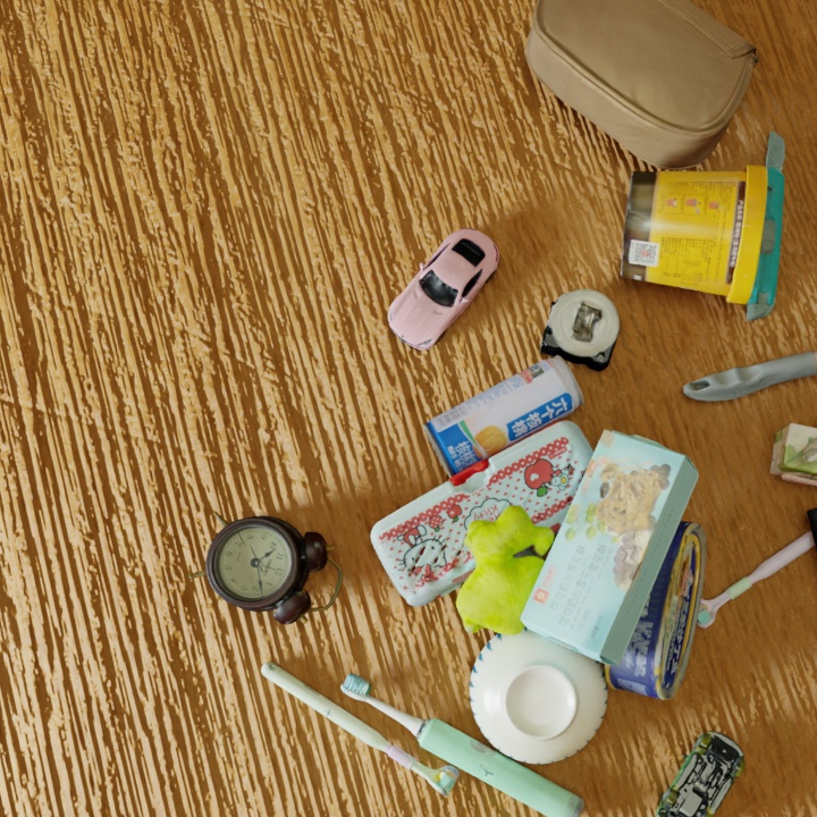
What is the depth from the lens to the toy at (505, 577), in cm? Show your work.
Opposite edges: (516, 505), (473, 632)
Actual size across the view ≈ 10.9 cm
Apparent size = √((516 - 473)² + (632 - 505)²) = 134 px
Focal length ≈ 1040 px
Depth = focal length × actual size / apparent size = 1040 × 10.9 / 134 = 84.6 cm
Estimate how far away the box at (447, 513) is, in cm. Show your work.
Opposite edges: (385, 571), (591, 450)
Actual size across the view ≈ 20.2 cm
Apparent size = √((591 - 385)² + (571 - 450)²) = 239 px
Depth = focal length × actual size / apparent size = 1040 × 20.2 / 239 = 87.9 cm
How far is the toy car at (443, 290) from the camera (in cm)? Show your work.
Opposite edges: (487, 236), (399, 340)
Actual size across the view ≈ 12.2 cm
Apparent size = √((487 - 399)² + (340 - 236)²) = 136 px
Depth = focal length × actual size / apparent size = 1040 × 12.2 / 136 = 93.3 cm
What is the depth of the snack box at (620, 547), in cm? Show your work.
Opposite edges: (657, 443), (568, 648)
Actual size across the view ≈ 17.8 cm
Apparent size = √((657 - 568)² + (648 - 443)²) = 223 px
Depth = focal length × actual size / apparent size = 1040 × 17.8 / 223 = 83.0 cm
